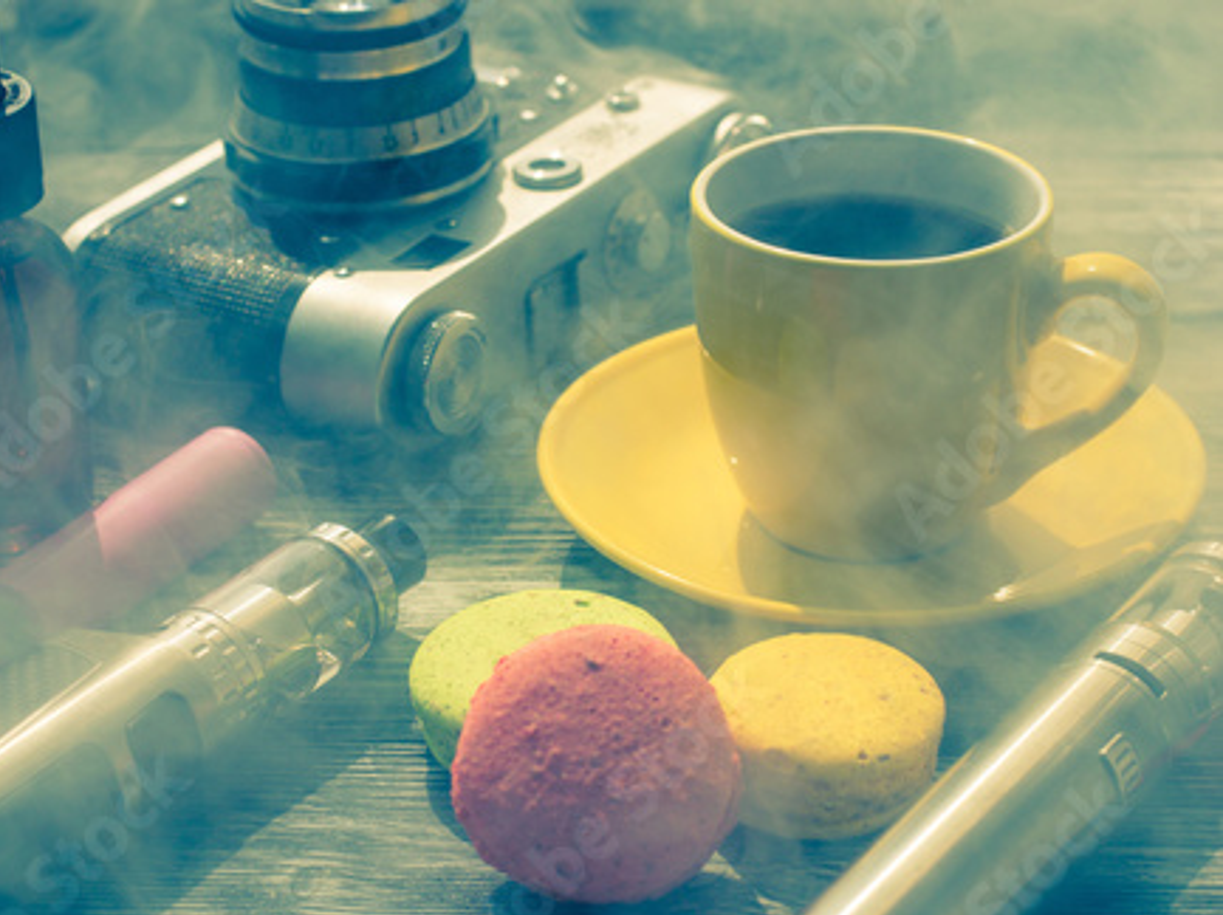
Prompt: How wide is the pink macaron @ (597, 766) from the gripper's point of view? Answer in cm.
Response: 4.4 cm

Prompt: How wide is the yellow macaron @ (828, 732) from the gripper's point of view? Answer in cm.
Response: 3.6 cm

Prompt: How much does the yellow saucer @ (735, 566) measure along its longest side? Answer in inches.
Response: 4.6 in

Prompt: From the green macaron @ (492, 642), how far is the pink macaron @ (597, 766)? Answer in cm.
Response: 5.1 cm

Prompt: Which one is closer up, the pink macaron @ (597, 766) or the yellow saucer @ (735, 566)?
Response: the pink macaron

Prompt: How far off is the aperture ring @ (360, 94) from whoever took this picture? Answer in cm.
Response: 49.7 cm

